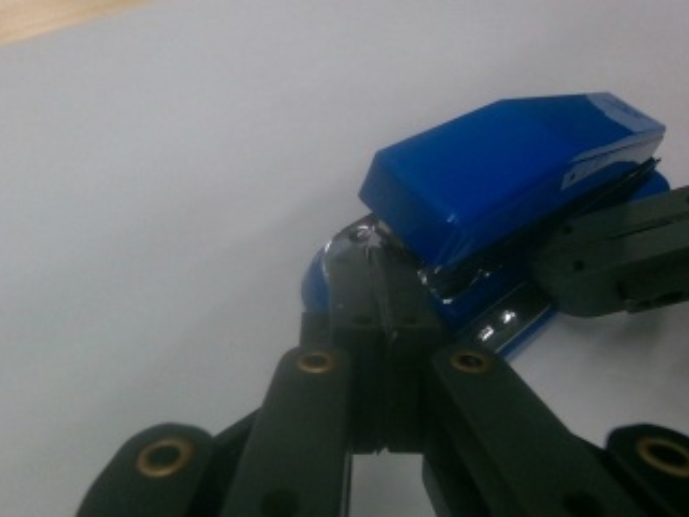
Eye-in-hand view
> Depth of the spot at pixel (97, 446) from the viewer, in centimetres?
Approximately 11.0 centimetres
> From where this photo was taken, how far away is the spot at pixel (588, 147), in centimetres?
Approximately 9.7 centimetres
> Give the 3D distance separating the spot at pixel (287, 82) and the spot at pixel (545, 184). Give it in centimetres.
Approximately 13.8 centimetres
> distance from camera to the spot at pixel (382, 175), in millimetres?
Approximately 93 millimetres
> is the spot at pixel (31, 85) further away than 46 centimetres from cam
No
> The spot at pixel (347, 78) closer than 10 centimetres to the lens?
No
